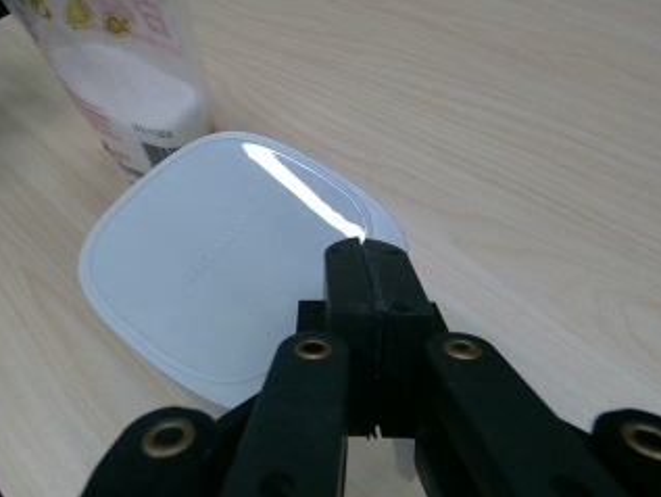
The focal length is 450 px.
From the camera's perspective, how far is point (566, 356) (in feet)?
0.716

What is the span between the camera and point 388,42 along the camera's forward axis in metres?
0.365

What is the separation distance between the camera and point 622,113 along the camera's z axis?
0.304 meters

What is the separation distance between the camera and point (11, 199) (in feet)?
0.988

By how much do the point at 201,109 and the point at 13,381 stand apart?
17.2 cm

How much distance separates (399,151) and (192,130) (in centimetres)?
13.4

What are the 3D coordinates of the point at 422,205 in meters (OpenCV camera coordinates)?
(0.055, -0.026, 0.273)

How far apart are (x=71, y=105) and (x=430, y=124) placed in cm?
27.8

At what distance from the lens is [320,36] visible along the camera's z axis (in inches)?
14.83

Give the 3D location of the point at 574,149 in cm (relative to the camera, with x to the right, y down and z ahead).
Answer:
(15.5, -6.3, 29.0)

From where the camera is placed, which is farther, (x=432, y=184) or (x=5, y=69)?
(x=5, y=69)

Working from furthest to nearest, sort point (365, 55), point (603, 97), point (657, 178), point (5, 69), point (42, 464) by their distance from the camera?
point (5, 69), point (365, 55), point (603, 97), point (657, 178), point (42, 464)

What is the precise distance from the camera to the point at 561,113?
1.008ft

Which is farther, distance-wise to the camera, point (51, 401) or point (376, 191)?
point (376, 191)

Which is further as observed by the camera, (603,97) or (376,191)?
(603,97)

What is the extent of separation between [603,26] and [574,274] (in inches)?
9.32

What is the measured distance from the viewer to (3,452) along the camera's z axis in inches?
8.31

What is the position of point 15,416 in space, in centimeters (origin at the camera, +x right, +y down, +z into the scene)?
(-15.7, 8.4, 22.0)

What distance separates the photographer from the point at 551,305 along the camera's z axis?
0.233 meters

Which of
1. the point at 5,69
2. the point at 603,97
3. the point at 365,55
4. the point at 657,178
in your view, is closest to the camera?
the point at 657,178

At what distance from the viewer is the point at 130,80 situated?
21.5 centimetres

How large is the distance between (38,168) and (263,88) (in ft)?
0.565

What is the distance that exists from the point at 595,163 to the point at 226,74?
0.273 meters
